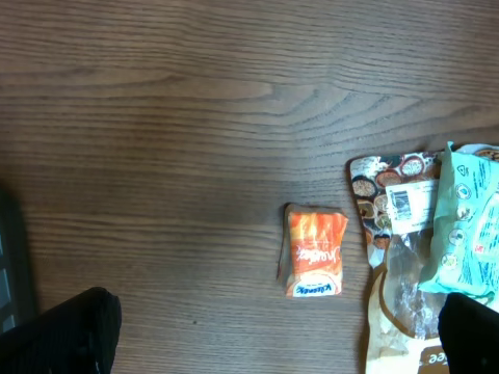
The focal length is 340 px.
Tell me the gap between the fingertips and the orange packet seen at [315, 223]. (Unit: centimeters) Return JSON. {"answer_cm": 18.2}
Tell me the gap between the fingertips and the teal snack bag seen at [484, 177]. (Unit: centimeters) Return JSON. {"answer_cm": 23.8}
